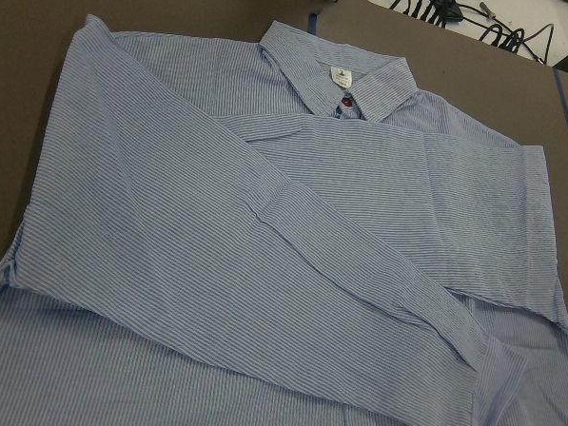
When the surface at <171, 302> and the surface at <483, 392> are compared by camera distance, the farther is the surface at <483, 392>.
When the surface at <75, 218> and the surface at <384, 85> are compared by camera distance, the farther is the surface at <384, 85>.
The z-distance from the camera to the surface at <461, 286> is 17.0 inches.
Measured in 3D, the distance from the surface at <467, 412> to the surface at <171, 302> is 10.6 inches.
